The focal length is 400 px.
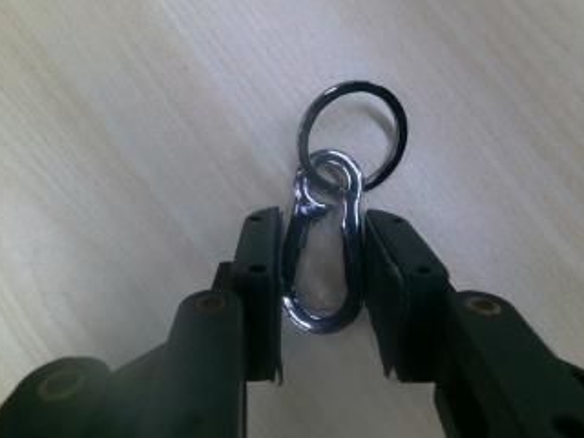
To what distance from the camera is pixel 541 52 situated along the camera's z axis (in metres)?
0.111

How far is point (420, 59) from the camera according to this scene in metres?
0.111

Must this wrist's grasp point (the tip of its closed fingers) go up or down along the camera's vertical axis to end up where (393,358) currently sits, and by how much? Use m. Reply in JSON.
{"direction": "down", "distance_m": 0.021}

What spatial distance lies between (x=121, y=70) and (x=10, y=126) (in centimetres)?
3.6

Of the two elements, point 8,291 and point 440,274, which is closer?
point 440,274

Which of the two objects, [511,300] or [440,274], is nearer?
[440,274]

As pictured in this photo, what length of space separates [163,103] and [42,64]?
36 mm

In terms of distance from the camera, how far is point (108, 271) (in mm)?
114

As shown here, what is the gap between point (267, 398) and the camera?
0.116 m

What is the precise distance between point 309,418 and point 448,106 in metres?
0.098

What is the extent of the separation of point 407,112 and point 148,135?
0.073 m

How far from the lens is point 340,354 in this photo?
0.115m

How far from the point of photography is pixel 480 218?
113 millimetres

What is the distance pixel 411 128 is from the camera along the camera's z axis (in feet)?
0.367

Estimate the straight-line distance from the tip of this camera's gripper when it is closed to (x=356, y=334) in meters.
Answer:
0.029

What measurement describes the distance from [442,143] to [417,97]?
15 mm

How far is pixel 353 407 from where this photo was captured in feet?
0.381

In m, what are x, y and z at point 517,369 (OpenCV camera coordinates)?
(0.031, 0.021, 0.055)

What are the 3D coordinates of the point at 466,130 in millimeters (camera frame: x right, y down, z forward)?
(49, -25, 112)

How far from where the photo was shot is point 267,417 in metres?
0.116

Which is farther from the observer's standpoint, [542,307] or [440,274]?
[542,307]

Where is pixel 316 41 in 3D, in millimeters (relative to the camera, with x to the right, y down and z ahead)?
(7, -50, 110)

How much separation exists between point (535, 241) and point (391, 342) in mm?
63

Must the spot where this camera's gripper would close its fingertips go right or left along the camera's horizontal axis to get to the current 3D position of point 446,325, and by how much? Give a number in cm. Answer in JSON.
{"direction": "right", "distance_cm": 2.0}

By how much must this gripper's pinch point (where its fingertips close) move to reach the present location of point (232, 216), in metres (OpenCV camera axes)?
(-0.025, -0.007, 0.001)
